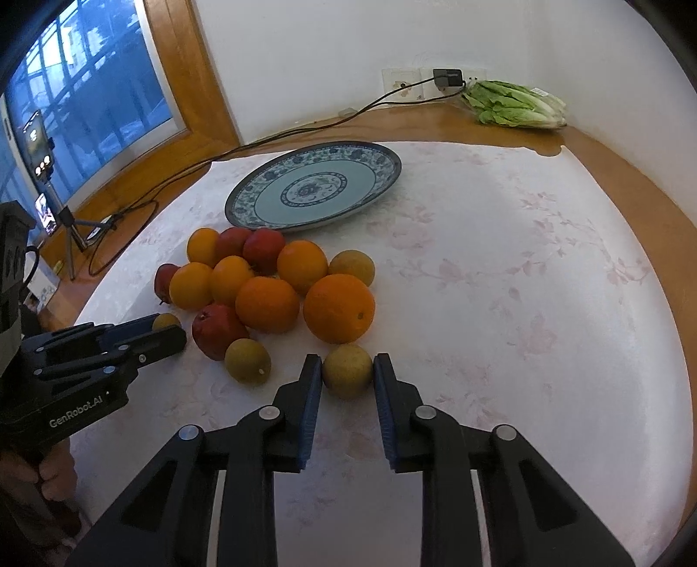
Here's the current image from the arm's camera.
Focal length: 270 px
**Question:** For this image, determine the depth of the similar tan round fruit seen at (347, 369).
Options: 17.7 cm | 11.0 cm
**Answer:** 11.0 cm

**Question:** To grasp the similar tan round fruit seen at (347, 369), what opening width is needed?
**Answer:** 2.3 cm

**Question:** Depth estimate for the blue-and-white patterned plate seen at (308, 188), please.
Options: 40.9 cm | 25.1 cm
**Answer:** 25.1 cm

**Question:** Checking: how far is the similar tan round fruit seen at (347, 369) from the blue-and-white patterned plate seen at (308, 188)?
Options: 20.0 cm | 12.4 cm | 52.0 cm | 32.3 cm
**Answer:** 20.0 cm

